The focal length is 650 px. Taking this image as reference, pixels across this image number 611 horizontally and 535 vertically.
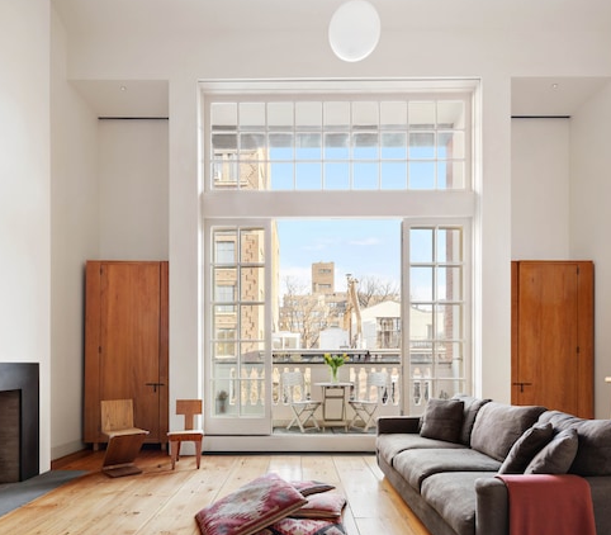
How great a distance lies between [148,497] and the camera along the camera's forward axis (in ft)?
16.9

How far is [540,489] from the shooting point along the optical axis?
9.92 feet

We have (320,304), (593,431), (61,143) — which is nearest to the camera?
(593,431)

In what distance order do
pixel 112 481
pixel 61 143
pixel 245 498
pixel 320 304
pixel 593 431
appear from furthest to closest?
pixel 320 304
pixel 61 143
pixel 112 481
pixel 245 498
pixel 593 431

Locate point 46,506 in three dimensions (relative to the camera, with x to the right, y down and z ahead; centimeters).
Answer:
(-197, 182, 483)

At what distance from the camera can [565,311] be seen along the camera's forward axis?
7.46 meters

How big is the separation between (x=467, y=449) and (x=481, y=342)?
2.12 meters

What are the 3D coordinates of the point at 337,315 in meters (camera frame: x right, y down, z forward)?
(0.58, 0.85, 11.53)

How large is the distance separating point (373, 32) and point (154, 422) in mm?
4896

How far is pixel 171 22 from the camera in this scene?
717cm

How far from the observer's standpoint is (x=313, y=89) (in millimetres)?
7499

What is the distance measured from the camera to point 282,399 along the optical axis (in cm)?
888

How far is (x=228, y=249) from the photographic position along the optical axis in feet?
24.3

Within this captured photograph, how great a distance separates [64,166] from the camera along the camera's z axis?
714 cm

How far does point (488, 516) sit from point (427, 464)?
1.39 m

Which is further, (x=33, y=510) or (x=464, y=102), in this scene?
(x=464, y=102)

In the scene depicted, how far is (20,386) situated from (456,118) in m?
5.43

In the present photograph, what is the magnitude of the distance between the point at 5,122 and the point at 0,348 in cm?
188

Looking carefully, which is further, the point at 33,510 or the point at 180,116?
the point at 180,116

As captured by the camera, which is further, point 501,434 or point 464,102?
point 464,102

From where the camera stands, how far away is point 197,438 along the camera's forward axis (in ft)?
20.7

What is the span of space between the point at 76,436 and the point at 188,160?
11.1 feet

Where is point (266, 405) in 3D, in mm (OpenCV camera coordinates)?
(-436, 1552, 7225)
